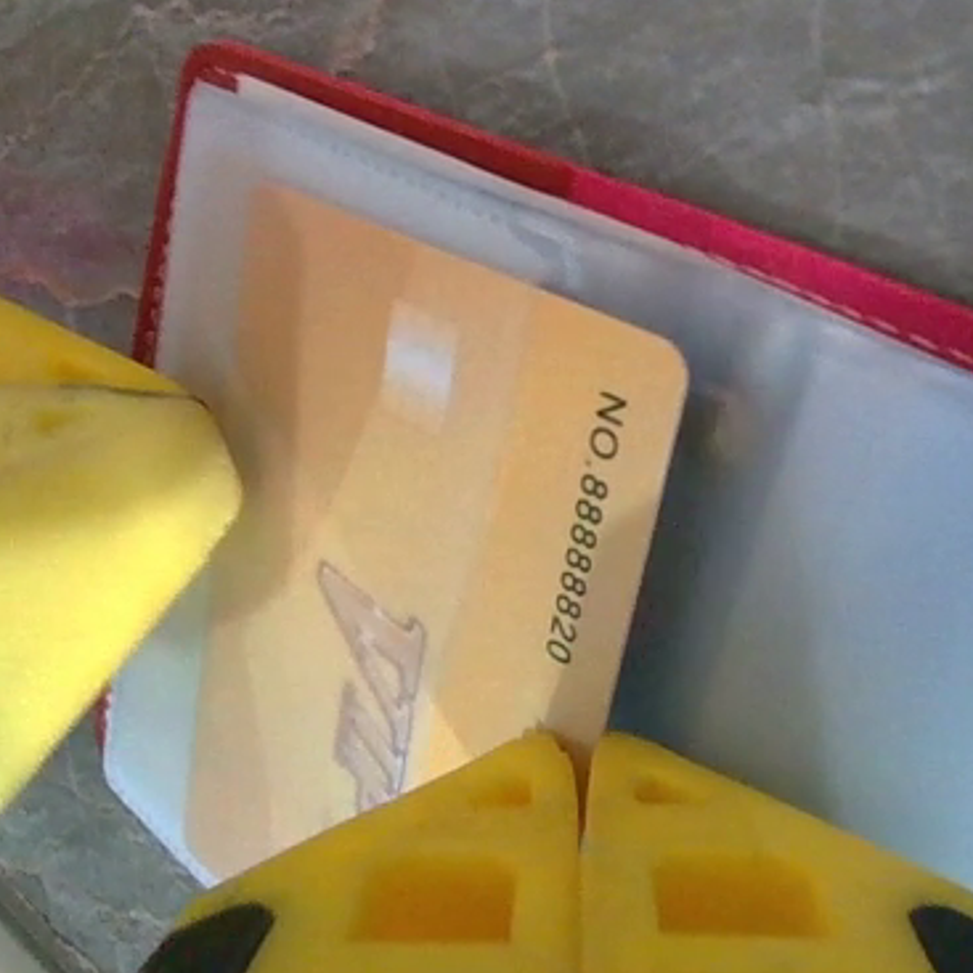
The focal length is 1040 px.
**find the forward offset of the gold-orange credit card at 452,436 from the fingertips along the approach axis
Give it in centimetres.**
1.4 centimetres

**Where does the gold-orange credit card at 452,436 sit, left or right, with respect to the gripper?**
left

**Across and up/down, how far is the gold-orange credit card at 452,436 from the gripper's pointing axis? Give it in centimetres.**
1.3 centimetres to the left, 2.9 centimetres up

